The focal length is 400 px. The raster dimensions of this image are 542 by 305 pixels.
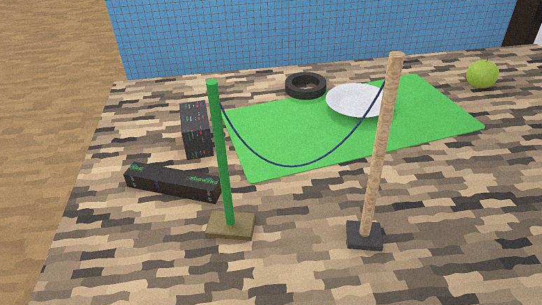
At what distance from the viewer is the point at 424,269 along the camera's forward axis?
653mm

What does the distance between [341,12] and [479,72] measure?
1.591ft

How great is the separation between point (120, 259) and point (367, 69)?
0.864m

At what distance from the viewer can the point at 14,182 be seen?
5.961 feet

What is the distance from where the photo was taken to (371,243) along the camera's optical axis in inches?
26.60

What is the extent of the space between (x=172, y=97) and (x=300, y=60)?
52.4 centimetres

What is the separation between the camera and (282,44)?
1.361 meters

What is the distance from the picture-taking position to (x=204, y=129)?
84.0 cm

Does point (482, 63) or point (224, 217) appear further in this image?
point (482, 63)

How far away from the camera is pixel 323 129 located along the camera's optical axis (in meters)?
0.951

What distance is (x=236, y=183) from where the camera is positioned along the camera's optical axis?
81.8 cm

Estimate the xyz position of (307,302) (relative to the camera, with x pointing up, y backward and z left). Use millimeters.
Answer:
(-229, -611, -55)

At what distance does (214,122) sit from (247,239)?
0.787 ft

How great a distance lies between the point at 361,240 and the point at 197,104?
479 mm

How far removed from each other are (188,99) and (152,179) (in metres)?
0.364

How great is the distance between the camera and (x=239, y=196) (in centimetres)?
79.0

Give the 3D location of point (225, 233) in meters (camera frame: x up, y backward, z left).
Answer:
(-0.143, -0.699, 0.081)

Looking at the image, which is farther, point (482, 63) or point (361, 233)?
point (482, 63)

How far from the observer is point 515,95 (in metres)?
1.048

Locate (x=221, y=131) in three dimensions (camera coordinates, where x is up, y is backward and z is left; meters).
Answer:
(0.031, -0.582, 0.073)

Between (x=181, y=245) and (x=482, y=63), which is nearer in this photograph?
(x=181, y=245)
